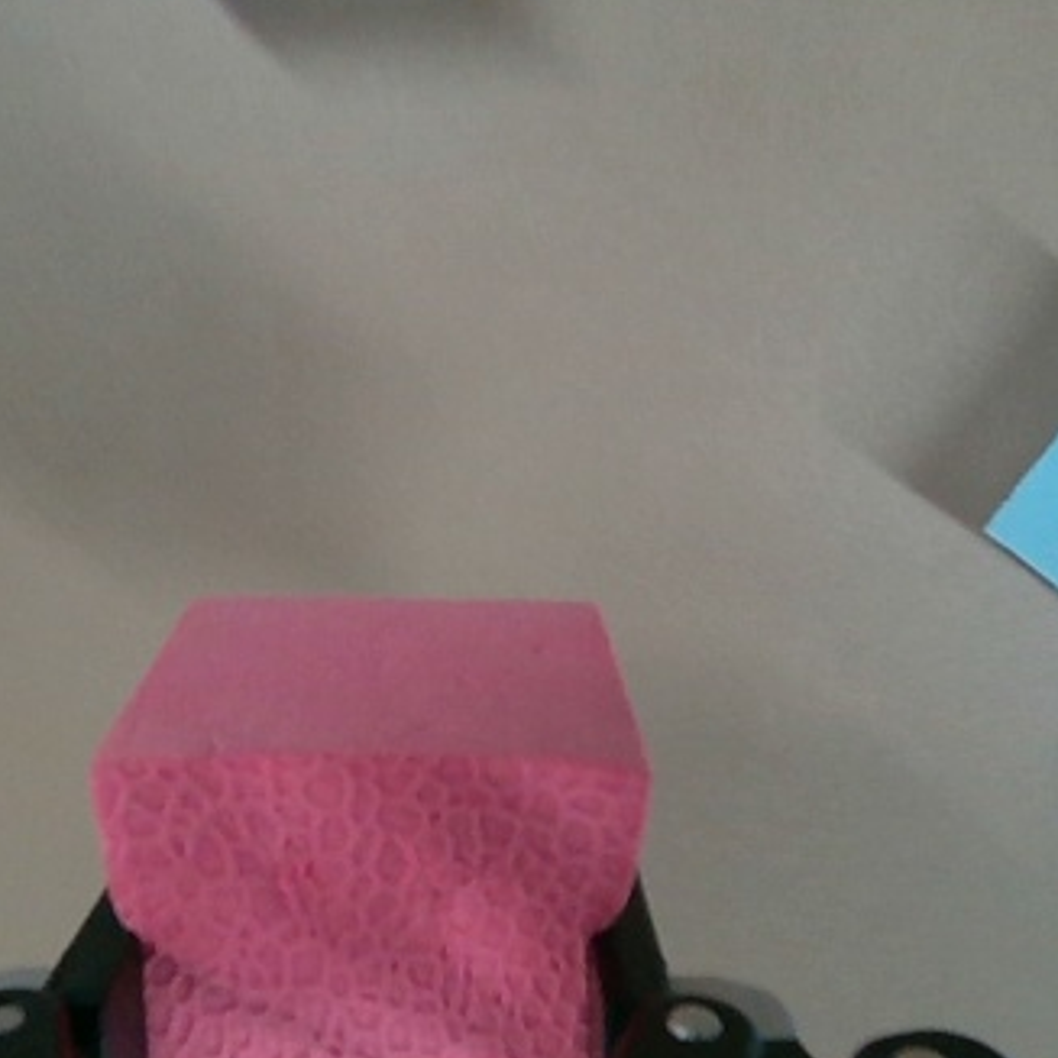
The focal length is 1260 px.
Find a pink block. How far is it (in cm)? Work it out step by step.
Position in the image: (370, 810)
Edges: (131, 923), (606, 923)
Apparent size = 606 - 131 = 475 px
Physical size: about 5.2 cm
Depth = focal length * physical size / apparent size = 1260 * 5.2 / 475 = 13.8 cm
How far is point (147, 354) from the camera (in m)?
0.306
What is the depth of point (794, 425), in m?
0.291
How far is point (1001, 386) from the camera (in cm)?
28.4
